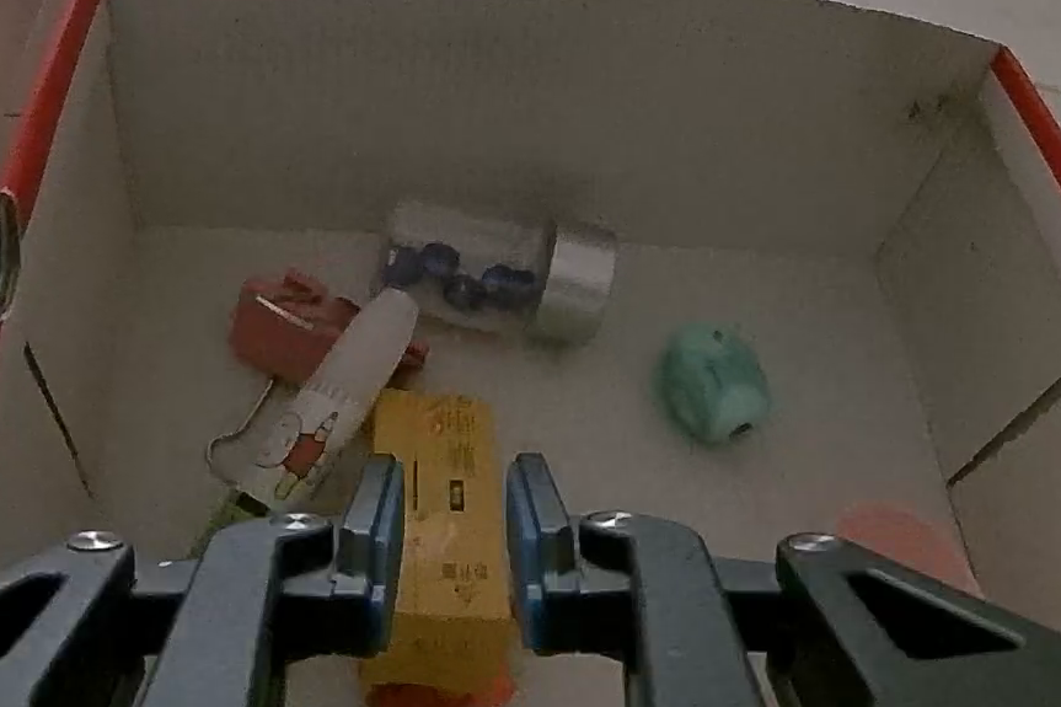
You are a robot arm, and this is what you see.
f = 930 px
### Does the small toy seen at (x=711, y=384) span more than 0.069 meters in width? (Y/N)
N.

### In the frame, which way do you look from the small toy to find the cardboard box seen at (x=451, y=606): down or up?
Down.

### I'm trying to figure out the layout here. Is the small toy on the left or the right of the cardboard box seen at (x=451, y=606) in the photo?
Right.

